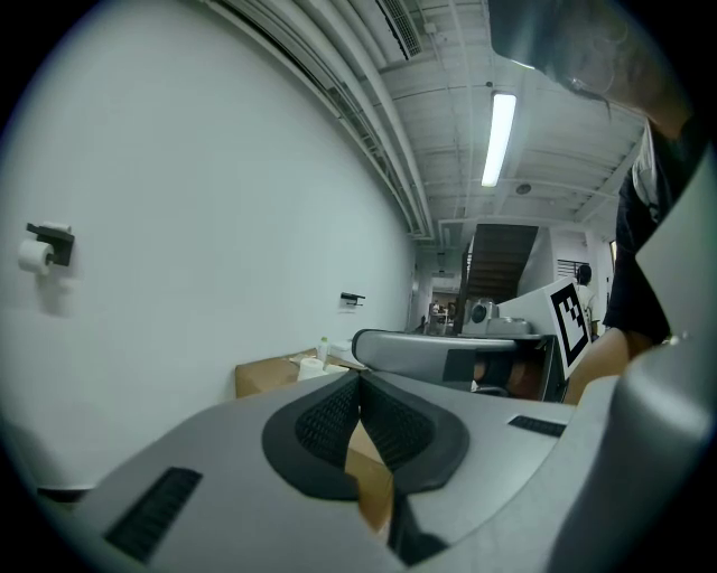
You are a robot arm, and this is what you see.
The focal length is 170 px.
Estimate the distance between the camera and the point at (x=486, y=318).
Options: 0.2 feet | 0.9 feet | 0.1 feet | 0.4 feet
0.4 feet
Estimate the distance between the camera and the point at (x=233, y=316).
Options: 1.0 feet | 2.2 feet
2.2 feet
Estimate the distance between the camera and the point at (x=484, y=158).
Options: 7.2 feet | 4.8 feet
4.8 feet
